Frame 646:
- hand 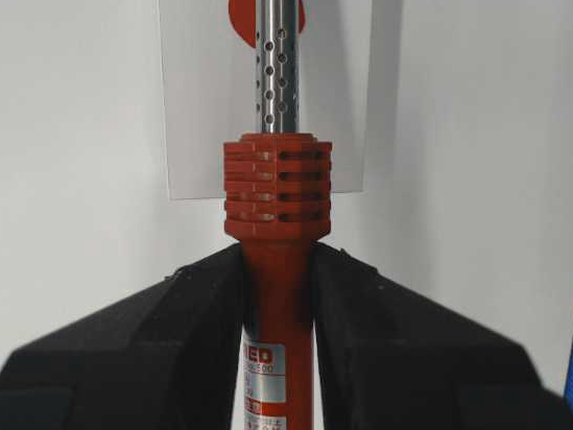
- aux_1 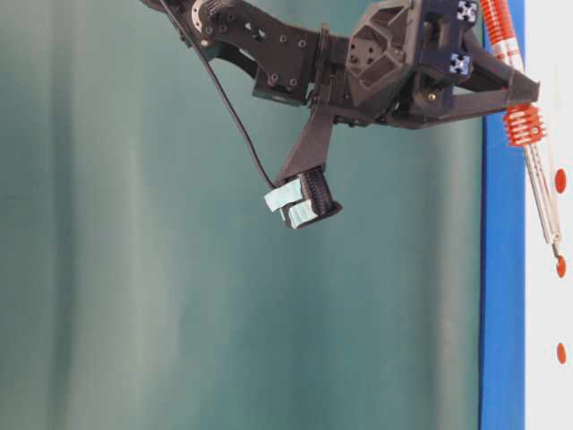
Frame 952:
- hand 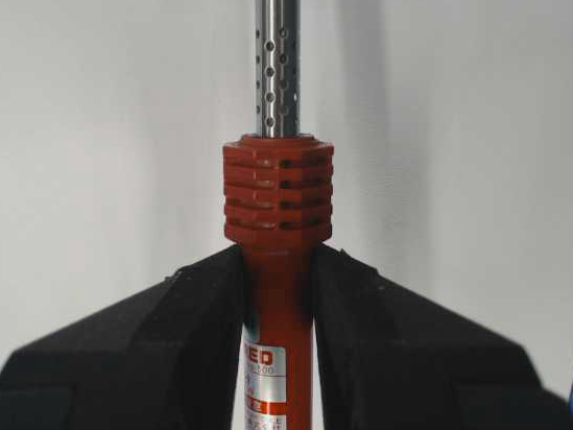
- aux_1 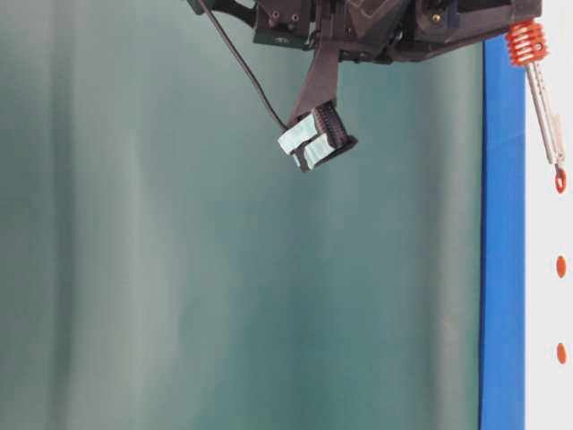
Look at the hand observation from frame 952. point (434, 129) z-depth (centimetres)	21
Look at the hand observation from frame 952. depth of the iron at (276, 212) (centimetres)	15
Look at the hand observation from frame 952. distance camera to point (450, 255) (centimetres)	23
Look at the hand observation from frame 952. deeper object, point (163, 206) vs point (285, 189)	point (163, 206)
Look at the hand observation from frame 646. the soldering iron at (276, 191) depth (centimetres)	15
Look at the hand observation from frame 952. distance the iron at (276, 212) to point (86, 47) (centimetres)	8
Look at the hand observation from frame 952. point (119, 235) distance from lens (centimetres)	21
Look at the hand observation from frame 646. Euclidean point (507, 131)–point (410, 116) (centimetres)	3
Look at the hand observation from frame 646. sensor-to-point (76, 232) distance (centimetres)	21
